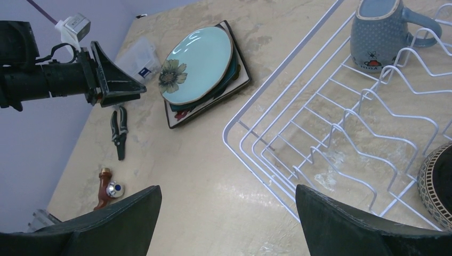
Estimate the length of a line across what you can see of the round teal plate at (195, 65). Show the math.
Physical span ≈ 19.4 cm
Edge pixels: (164, 97), (227, 34)
Span in the image = √((227 - 164)² + (97 - 34)²) = 89 px
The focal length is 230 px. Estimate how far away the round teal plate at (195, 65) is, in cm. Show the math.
Distance from the camera = focal length · physical span / span in the image = 230 · 19.4 / 89 = 50.1 cm
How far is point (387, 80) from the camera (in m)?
0.320
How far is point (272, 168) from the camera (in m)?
0.381
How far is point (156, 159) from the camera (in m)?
0.524
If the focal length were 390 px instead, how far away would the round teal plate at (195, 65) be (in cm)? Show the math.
Distance from the camera = focal length · physical span / span in the image = 390 · 19.4 / 89 = 85.0 cm
